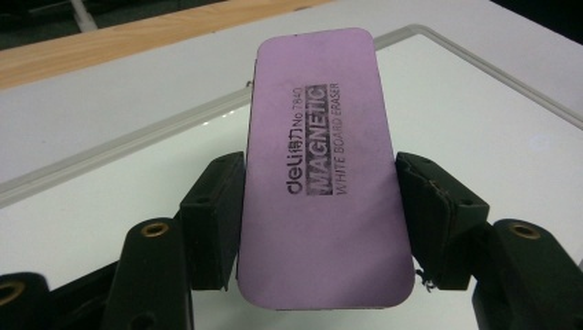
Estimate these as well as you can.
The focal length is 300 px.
I'm wondering whether the purple eraser at (326,259) is less wide than 3 centimeters. Yes or no? -> no
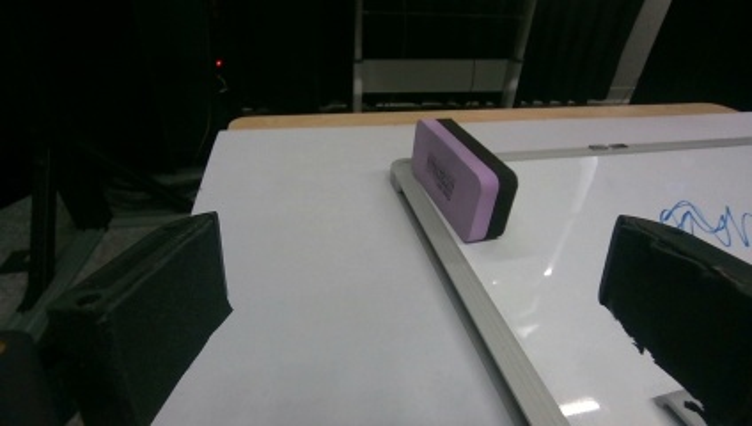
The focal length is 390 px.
I'm wondering whether the eraser at (469,181) is less wide than 10 centimeters. Yes or no? -> yes
